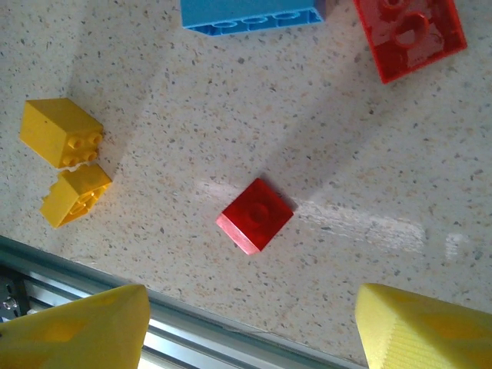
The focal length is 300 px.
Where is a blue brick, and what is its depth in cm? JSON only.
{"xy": [212, 17], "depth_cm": 13.7}
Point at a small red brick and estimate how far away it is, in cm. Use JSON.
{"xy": [255, 217], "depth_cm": 17.7}
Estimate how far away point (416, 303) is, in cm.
7.5
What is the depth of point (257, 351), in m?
0.241
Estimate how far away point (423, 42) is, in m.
0.121
